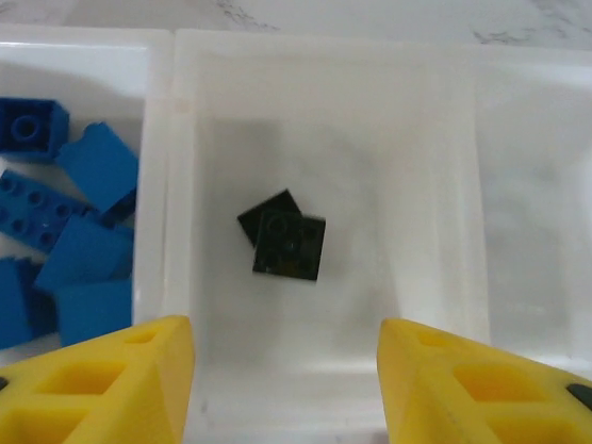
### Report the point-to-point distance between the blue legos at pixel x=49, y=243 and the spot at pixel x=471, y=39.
About 28.7 centimeters.

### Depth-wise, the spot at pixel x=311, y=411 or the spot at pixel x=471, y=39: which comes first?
The spot at pixel x=311, y=411.

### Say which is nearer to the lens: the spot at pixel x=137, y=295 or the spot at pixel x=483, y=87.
The spot at pixel x=137, y=295.

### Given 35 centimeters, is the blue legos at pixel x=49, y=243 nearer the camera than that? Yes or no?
Yes.

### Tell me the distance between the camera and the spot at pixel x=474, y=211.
About 17.8 centimeters.

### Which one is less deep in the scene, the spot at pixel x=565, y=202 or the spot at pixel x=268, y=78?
The spot at pixel x=268, y=78.

